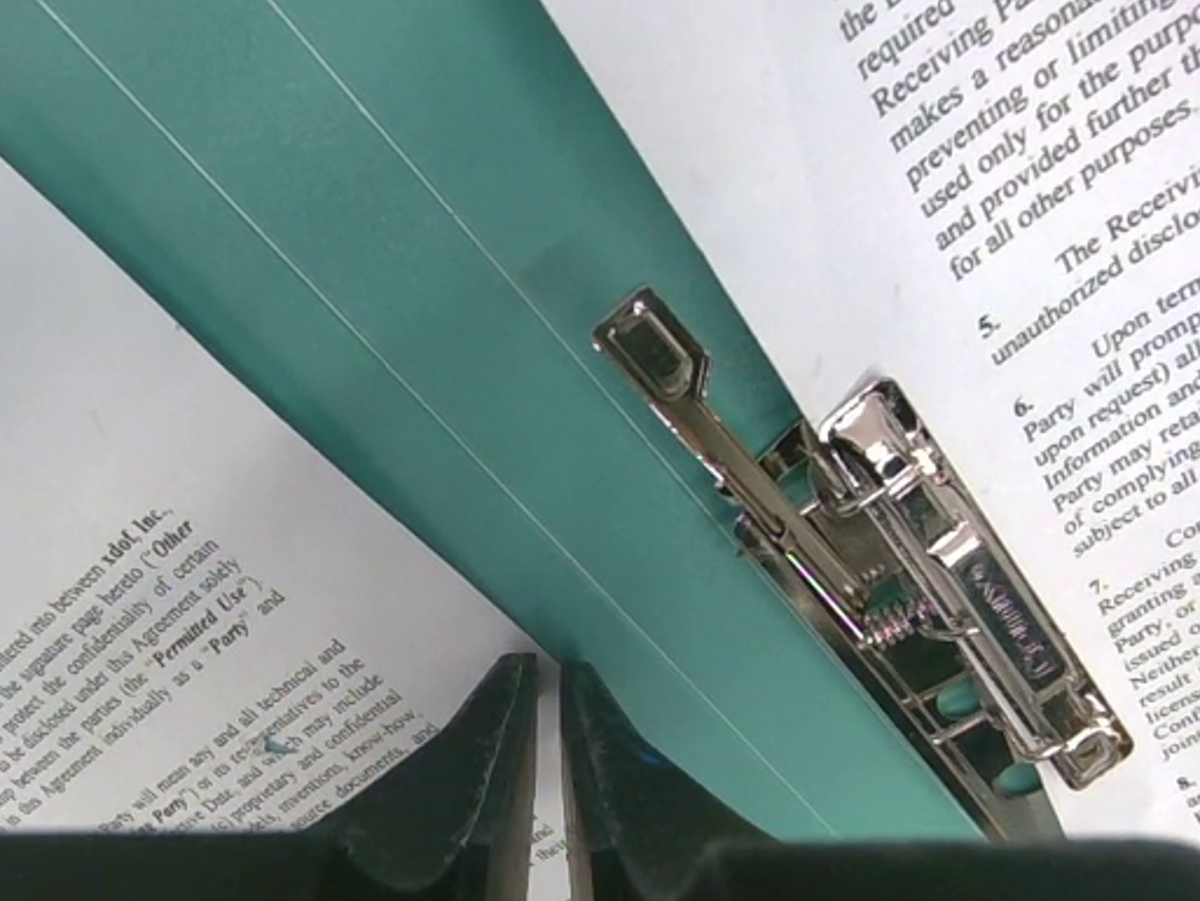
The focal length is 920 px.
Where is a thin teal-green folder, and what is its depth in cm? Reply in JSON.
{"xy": [382, 197], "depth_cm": 11.5}
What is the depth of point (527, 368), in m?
0.12
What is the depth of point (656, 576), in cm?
14.0
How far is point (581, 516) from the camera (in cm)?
13.6
